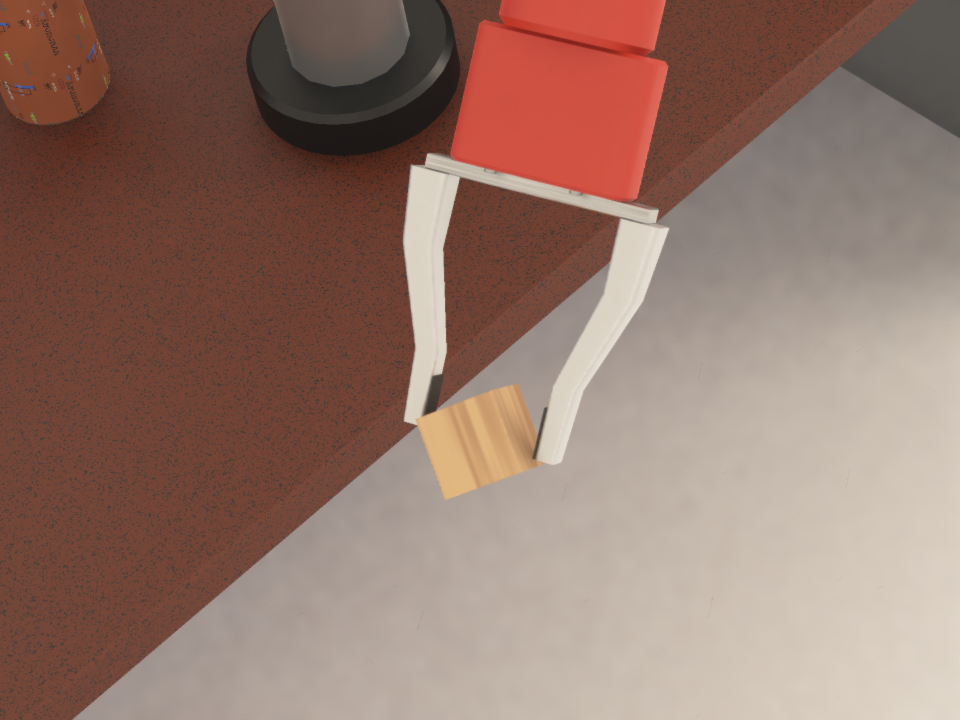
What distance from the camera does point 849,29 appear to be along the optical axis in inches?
52.03

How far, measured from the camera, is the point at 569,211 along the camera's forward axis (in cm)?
126.1

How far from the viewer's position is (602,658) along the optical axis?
1782 mm

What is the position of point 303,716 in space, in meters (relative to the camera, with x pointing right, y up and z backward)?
(-0.141, -0.284, -1.786)

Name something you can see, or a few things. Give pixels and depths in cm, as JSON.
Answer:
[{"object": "block", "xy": [480, 440], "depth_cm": 83.2}]

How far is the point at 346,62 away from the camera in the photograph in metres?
1.28

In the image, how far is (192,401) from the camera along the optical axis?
121.6cm

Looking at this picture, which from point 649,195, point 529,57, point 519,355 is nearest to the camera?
point 529,57

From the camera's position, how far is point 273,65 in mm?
1311

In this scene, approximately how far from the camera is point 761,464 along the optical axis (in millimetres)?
1871

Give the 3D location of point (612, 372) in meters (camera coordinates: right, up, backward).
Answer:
(0.115, -0.011, -1.948)

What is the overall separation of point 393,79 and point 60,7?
0.20 meters

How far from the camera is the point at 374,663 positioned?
1.81 meters

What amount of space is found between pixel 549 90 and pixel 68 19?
1.844 ft

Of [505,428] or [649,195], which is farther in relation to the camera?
[649,195]

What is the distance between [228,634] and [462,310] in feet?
2.27

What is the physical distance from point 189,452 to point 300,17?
25.4 centimetres

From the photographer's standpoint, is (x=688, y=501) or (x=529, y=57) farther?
(x=688, y=501)
